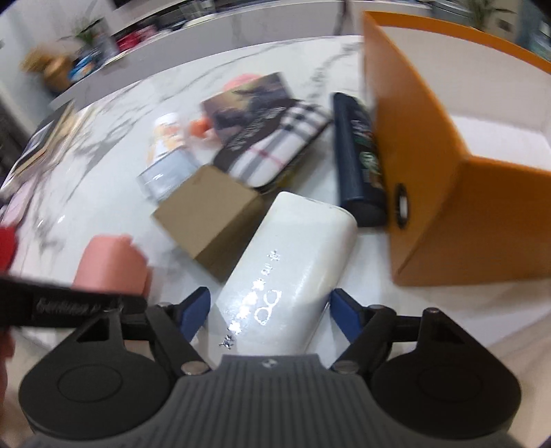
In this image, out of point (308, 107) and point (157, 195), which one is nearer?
point (157, 195)

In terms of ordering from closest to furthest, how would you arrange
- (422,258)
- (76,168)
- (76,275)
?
1. (422,258)
2. (76,275)
3. (76,168)

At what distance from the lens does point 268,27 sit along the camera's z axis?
4.007 feet

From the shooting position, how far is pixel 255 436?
0.035 meters

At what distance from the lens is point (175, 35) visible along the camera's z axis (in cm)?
123.7

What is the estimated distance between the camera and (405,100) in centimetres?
11.7

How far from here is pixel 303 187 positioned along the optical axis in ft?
0.711

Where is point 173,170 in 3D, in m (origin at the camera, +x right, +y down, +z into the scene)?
(-0.081, -0.050, 0.196)

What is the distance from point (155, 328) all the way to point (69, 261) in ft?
0.850

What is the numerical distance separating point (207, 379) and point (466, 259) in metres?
0.140

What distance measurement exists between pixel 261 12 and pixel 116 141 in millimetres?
1428

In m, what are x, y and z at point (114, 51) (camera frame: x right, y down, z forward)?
(-1.274, -1.453, 1.400)

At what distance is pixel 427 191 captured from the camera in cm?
9.9

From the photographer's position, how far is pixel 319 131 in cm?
19.7

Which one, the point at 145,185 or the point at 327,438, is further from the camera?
the point at 145,185

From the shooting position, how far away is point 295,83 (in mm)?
312

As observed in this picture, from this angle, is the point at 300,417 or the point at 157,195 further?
the point at 157,195

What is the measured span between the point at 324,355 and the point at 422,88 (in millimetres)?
156

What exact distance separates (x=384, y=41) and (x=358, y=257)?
0.157 m

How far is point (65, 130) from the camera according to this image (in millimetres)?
419

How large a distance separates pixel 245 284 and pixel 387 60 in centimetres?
17.3

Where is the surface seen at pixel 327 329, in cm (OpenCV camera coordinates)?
(3.5, 6.2, 15.5)

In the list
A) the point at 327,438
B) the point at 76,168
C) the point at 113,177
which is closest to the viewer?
the point at 327,438
